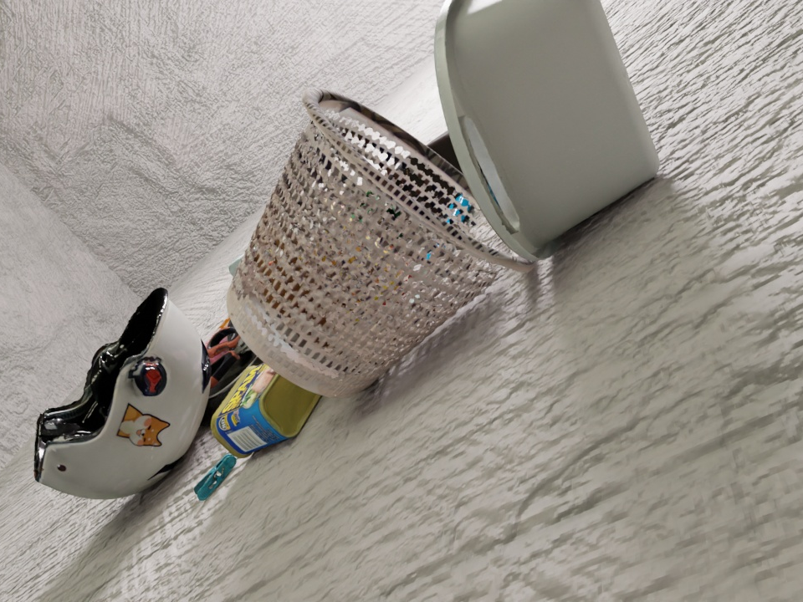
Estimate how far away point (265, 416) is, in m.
0.731
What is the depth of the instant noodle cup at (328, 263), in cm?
79.6
